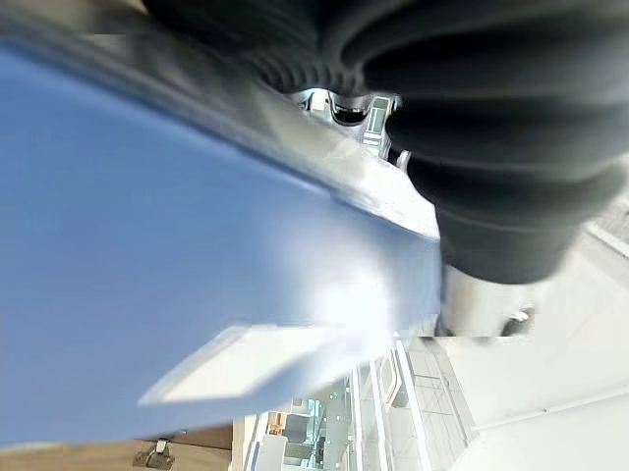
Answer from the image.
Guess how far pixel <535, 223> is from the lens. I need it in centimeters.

~9.2 centimeters

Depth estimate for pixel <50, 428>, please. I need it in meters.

~0.098 meters

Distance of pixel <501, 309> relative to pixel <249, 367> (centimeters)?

~10.4 centimeters

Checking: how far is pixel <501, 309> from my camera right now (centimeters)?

~12.6 centimeters

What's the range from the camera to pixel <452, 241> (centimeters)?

~11.2 centimeters

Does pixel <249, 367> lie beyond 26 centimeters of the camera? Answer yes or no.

no

